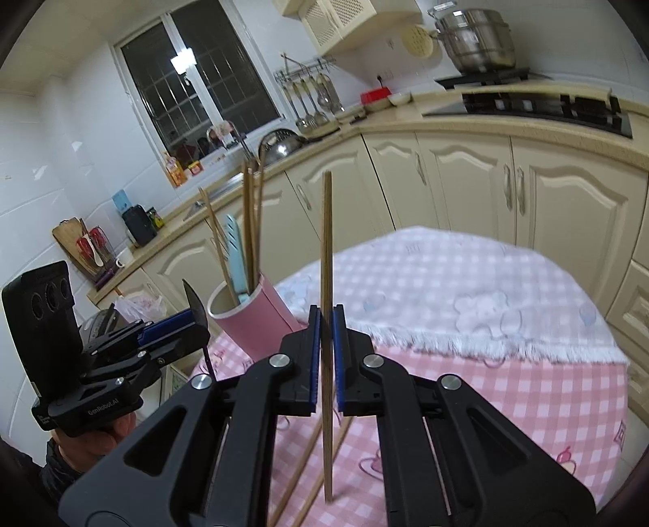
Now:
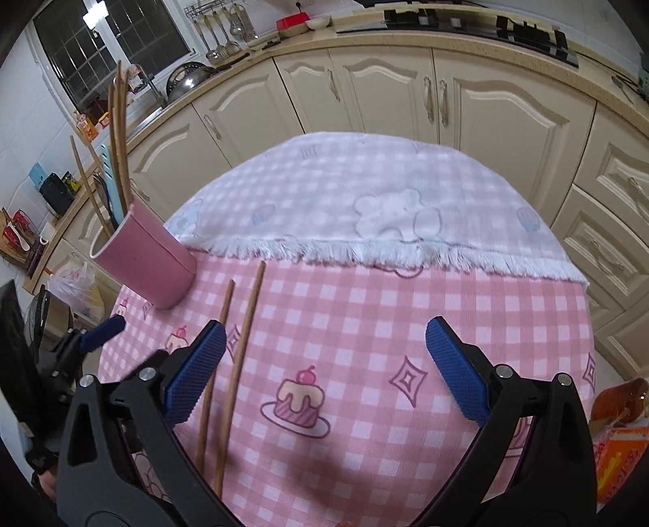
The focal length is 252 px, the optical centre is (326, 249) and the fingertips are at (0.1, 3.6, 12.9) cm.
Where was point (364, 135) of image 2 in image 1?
[460, 235]
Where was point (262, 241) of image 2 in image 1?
[375, 327]
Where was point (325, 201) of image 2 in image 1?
[430, 297]
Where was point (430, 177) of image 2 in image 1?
[515, 280]
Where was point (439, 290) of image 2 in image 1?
[515, 376]
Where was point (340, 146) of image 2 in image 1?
[440, 245]
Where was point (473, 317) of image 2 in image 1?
[537, 396]
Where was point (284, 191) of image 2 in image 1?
[393, 284]
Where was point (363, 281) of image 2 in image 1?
[459, 368]
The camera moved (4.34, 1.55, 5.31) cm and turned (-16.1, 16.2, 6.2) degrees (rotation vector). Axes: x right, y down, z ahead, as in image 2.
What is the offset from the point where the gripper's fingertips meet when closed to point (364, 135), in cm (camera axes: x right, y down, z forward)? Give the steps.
Same point in image 1: (460, 235)
Lens distortion: too large to triangulate
Depth ≈ 30.7 cm
Right of the camera ≈ 5.0 cm
Down from the camera ≈ -15.2 cm
Offset = (right, down, depth) - fingertips = (5.0, -15.2, 30.7) - (0.1, 3.6, 12.9) = (4.9, -18.8, 17.8) cm
Is that point where the fingertips would close? no
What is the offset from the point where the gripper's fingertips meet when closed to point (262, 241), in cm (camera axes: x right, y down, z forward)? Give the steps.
Same point in image 1: (375, 327)
Lens distortion: too large to triangulate
Depth ≈ 24.5 cm
Right of the camera ≈ -6.4 cm
Down from the camera ≈ -0.9 cm
Offset = (right, down, depth) - fingertips = (-6.4, -0.9, 24.5) - (0.1, 3.6, 12.9) = (-6.5, -4.5, 11.6) cm
Is that point where the fingertips would close? no
